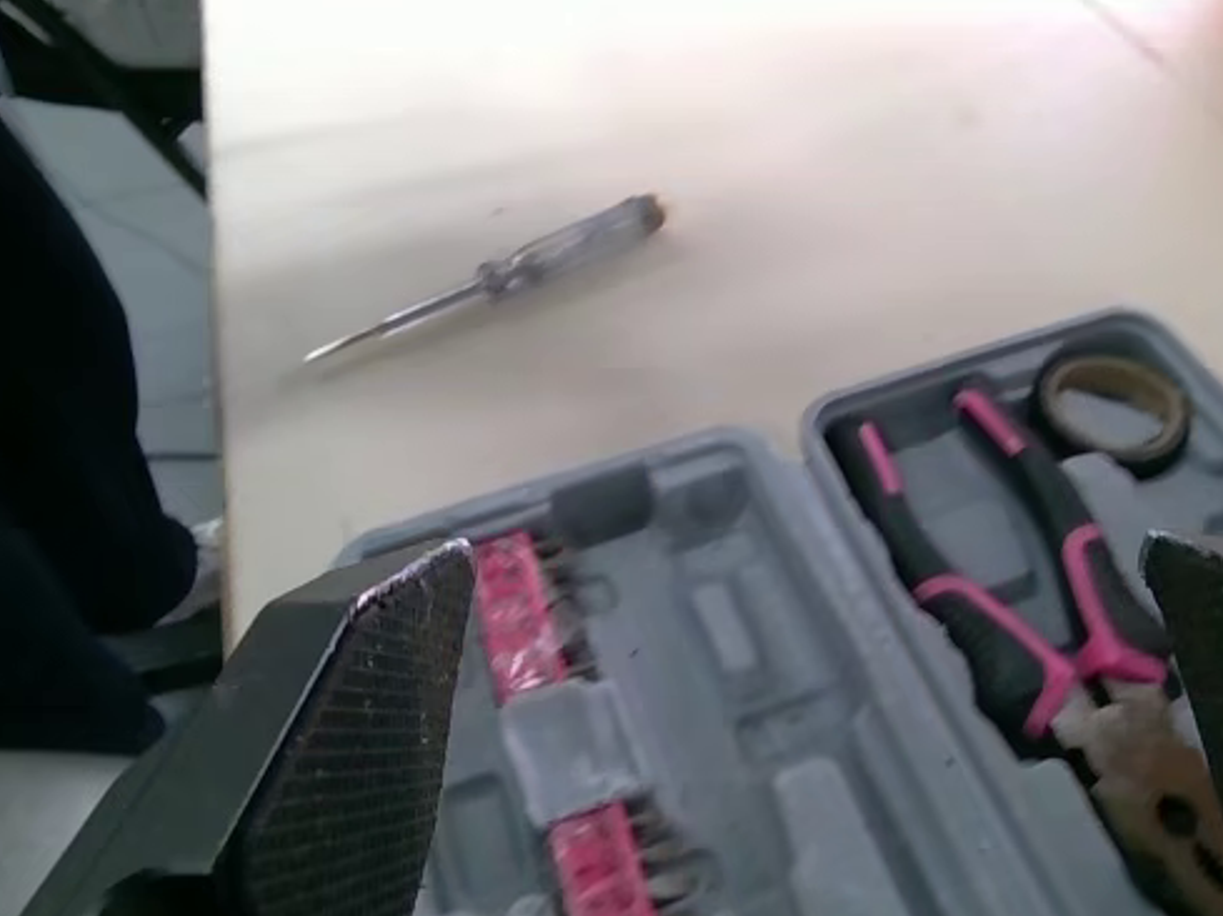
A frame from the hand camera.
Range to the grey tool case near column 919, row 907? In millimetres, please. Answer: 205 mm.
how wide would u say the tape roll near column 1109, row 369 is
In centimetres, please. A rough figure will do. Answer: 4 cm.
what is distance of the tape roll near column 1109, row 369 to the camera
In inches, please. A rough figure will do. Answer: 11 in.
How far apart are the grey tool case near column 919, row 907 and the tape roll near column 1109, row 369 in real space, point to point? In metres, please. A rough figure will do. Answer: 0.17 m.
